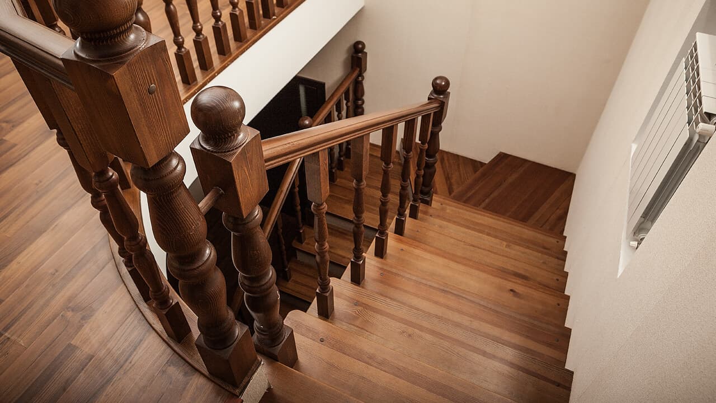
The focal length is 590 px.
### Find the depth of the dark brown wooden post at pixel [240, 209].
1.73 m

### Point [94, 321] is how far from the camera?
2.41 m

### What is the direct line distance between point [52, 55] and the dark brown wooden post at pixel [240, 209]?
0.62 m

